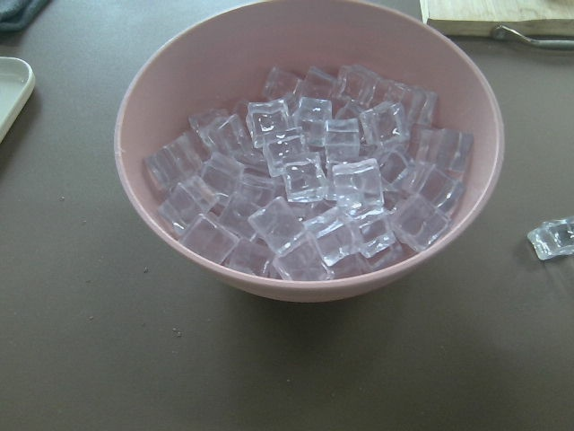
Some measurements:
The point at column 307, row 211 is at a depth of 23.7 cm.
The camera's distance to the point at column 186, row 284 comes out to 27.1 cm.
The image puts the point at column 143, row 228 at a depth of 29.1 cm.
The range from the camera to the point at column 91, row 348 is 25.2 cm.
Relative to the camera, the point at column 82, row 189 sits at a depth of 30.6 cm.
Between the point at column 496, row 275 and the point at column 382, row 409, the one closer to the camera is the point at column 382, row 409.
